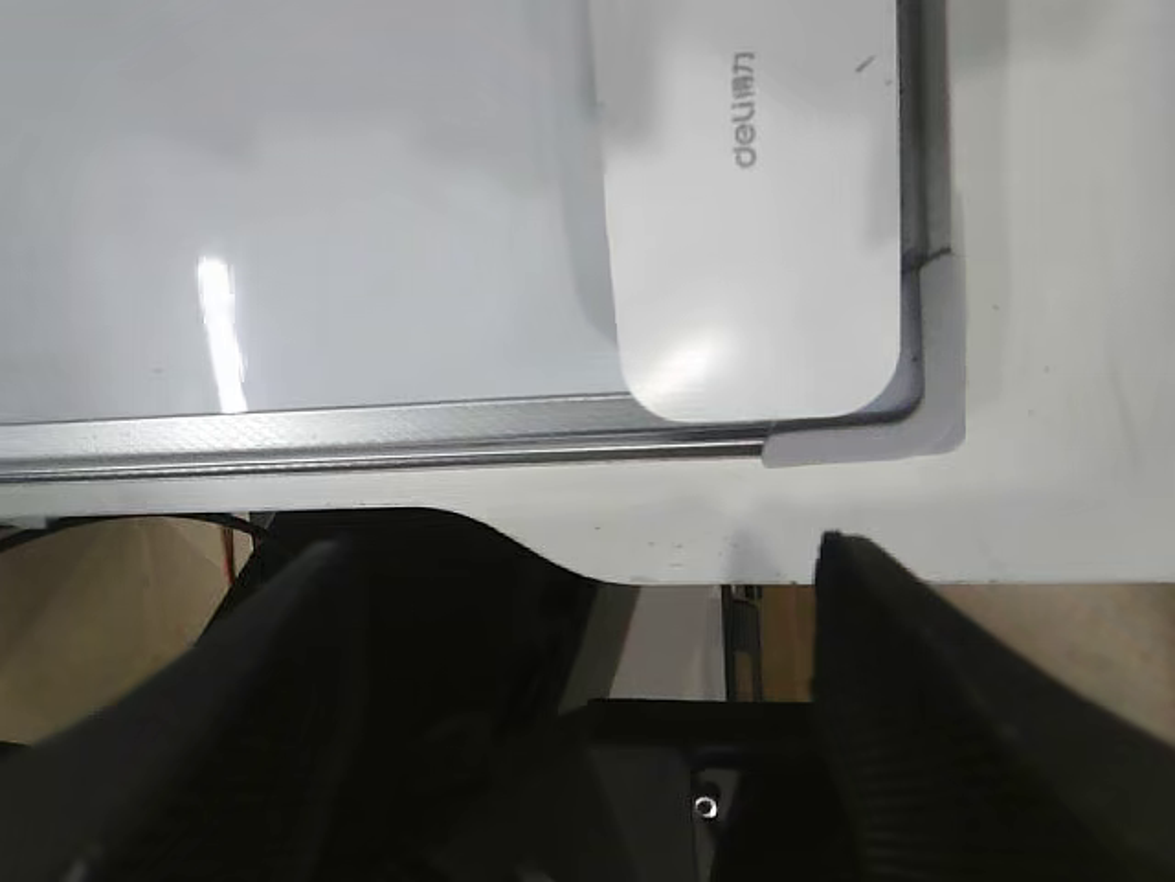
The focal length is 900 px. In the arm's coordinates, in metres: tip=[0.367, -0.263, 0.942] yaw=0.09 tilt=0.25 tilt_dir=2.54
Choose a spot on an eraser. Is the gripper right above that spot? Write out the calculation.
Eraser: at (753, 204)
Going straight down, the gripper lands at: (651, 418)
Offset right in the image ~ 0.020 m
Offset up in the image ~ 0.047 m
Image right, in the arm's axes = (cos(yaw), sin(yaw)) = (cos(0.09), sin(0.09)) = (0.996, 0.090)
Image up, in the arm's axes = (-sin(yaw), cos(yaw)) = (-0.090, 0.996)
Move = offset right * image right + offset up * image up = 0.020 * (0.996, 0.090) + 0.047 * (-0.090, 0.996) = (0.016, 0.049) m
Target = tip + move = (0.367, -0.263) + (0.016, 0.049) = (0.383, -0.214) m
Distance to move = sqrt(0.016**2 + 0.049**2) = 0.052 m
Lined up (within 0.02 m)? 0.052 >= 0.02, so no
